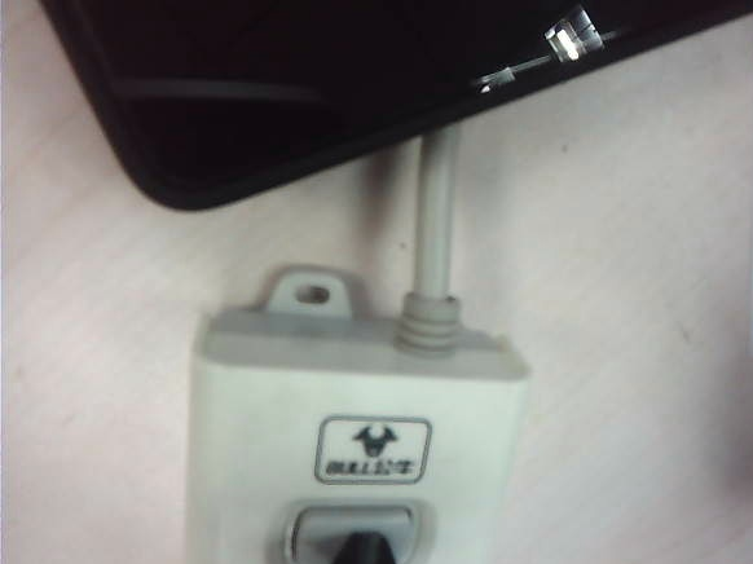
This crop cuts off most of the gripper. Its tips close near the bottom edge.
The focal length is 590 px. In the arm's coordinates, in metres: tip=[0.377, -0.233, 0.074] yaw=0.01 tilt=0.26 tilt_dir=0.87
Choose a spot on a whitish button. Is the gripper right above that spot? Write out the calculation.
Whitish button: at (321, 533)
Where the gripper would land: (364, 518)
Offset right in the image ≈ -0.007 m
Offset up in the image ≈ -0.002 m
Image right, in the arm's axes = (cos(yaw), sin(yaw)) = (cos(0.01), sin(0.01)) = (1.000, 0.010)
Image up, in the arm's axes = (-sin(yaw), cos(yaw)) = (-0.010, 1.000)
Move = offset right × image right + offset up × image up = -0.007 × (1.000, 0.010) + (-0.002) × (-0.010, 1.000) = (-0.007, -0.002) m
Target = tip + move = (0.377, -0.233) + (-0.007, -0.002) = (0.370, -0.235) m
Distance to move = √((-0.007)² + (-0.002)²) = 0.007 m
Lined up (within 0.02 m)? 0.007 < 0.02, so yes
